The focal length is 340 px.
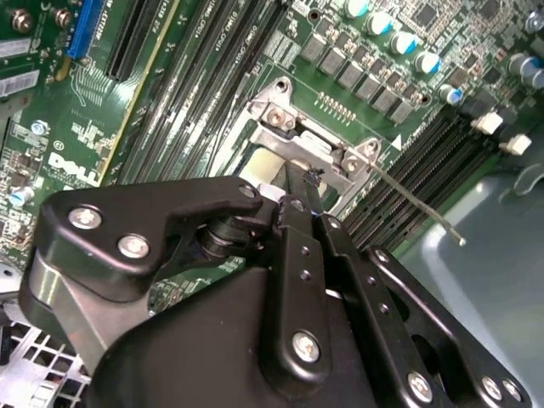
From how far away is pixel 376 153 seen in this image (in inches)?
6.84

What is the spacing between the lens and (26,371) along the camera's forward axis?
0.234 m

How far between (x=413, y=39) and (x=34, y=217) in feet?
0.731

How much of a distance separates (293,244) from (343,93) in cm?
9.7

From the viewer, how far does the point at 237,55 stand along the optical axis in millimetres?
151

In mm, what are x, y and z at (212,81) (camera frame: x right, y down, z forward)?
(-27, -56, 156)

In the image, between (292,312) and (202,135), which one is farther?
(202,135)

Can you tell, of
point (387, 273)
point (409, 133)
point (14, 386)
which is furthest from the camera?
point (14, 386)

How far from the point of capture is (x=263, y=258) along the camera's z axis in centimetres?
10.4

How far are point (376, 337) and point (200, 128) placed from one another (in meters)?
0.129

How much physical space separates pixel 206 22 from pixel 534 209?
171 millimetres

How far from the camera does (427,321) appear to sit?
9.9cm

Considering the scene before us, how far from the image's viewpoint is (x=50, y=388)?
0.236 metres

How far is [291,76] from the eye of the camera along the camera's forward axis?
0.513 feet

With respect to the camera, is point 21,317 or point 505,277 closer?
point 505,277

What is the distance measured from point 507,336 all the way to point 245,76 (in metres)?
0.160

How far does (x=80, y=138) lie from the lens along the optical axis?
0.173 metres

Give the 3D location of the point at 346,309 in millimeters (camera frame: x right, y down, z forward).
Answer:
(20, 29, 90)

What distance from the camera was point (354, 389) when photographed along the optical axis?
0.219 ft

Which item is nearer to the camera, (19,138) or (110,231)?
(110,231)

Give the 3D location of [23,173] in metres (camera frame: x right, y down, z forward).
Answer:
(-0.136, -0.016, 0.182)

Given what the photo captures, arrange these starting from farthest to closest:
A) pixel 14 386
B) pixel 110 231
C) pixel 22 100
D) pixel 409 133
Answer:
pixel 14 386, pixel 409 133, pixel 22 100, pixel 110 231
